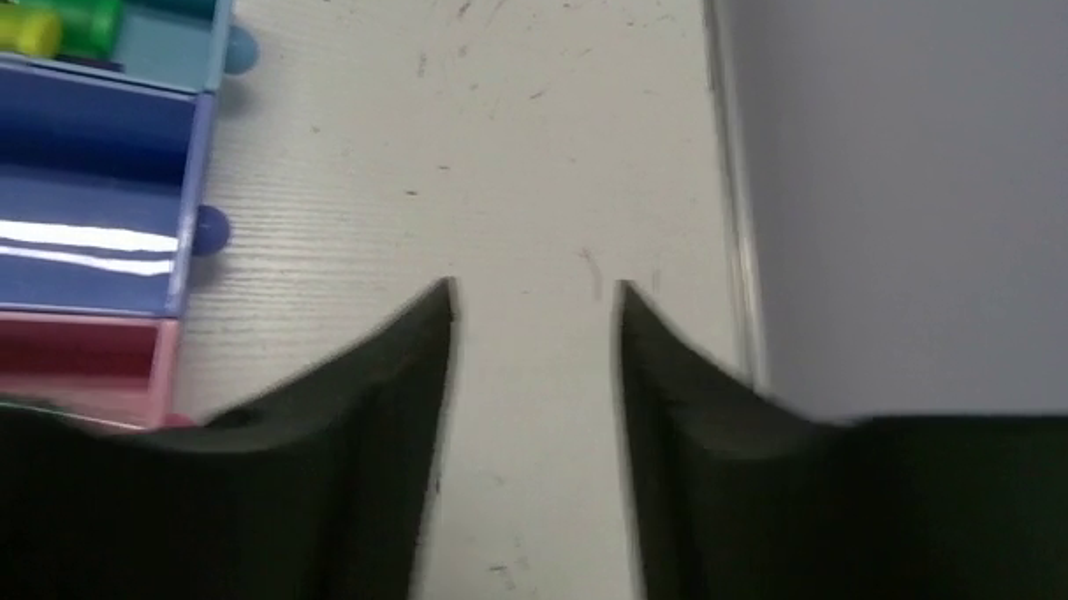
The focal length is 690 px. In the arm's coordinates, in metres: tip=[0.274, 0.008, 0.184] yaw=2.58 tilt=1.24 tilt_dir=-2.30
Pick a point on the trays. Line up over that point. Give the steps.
Trays: pixel (106, 139)
Going straight down, the gripper lands at: (374, 367)
Error right in the image: about -0.109 m
Error up in the image: about 0.071 m
Image right, in the arm's axes = (cos(yaw), sin(yaw)) = (cos(2.58), sin(2.58)) = (-0.846, 0.533)
Image up, in the arm's axes = (-sin(yaw), cos(yaw)) = (-0.533, -0.846)
Move = error right * image right + error up * image up = -0.109 * (-0.846, 0.533) + 0.071 * (-0.533, -0.846) = (0.054, -0.118) m
Target = tip + move = (0.274, 0.008) + (0.054, -0.118) = (0.328, -0.110) m
Length of the move = sqrt(0.054^2 + (-0.118)^2) = 0.130 m
Lined up before moving (within 0.02 m)? 0.130 >= 0.02, so no
